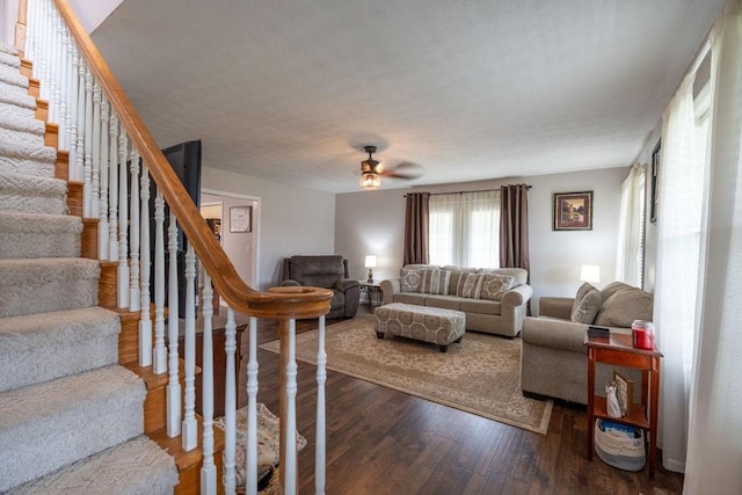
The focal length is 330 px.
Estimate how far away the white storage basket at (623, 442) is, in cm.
187.6
